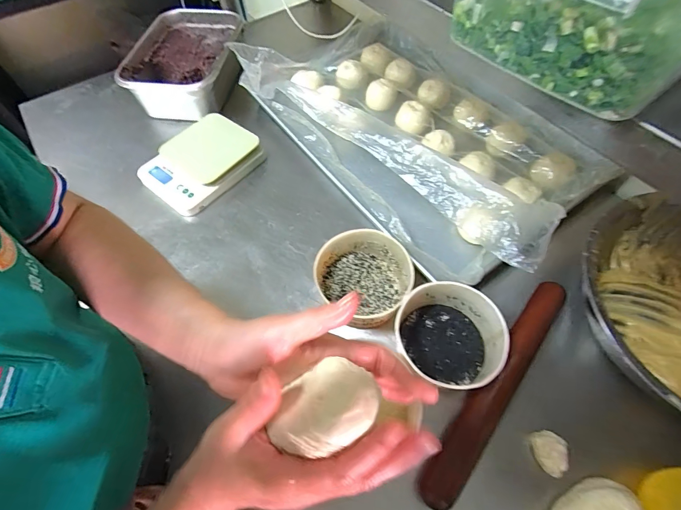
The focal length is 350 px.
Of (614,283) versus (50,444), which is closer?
(50,444)

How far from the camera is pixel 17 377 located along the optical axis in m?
0.19

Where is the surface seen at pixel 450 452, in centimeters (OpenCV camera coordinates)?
(12.5, 22.5, 40.0)

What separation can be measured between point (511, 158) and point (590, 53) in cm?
39.1

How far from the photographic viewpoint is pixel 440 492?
378 millimetres

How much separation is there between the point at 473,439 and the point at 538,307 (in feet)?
0.64

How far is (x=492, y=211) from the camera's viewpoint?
1.413 ft

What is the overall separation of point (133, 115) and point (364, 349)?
0.80m

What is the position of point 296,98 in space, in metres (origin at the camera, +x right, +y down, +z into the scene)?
(-0.073, -0.257, 0.578)

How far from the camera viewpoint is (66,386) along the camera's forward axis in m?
0.23

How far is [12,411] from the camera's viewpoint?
0.19 m

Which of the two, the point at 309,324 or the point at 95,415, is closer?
the point at 309,324

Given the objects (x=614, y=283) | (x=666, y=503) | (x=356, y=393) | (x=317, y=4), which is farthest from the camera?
(x=317, y=4)

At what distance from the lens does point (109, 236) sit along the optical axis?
310 mm

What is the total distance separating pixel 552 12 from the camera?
25.2cm

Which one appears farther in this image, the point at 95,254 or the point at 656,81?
the point at 95,254

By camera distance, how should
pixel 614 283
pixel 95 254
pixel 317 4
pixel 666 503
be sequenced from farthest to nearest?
pixel 317 4 → pixel 614 283 → pixel 666 503 → pixel 95 254

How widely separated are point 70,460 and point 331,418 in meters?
0.17

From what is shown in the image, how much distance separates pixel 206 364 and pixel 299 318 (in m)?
0.08

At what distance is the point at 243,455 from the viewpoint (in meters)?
0.22

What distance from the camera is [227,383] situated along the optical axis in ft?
0.82

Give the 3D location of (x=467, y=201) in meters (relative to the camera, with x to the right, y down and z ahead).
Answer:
(0.164, -0.069, 0.454)

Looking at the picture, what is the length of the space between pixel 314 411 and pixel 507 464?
34.8 centimetres
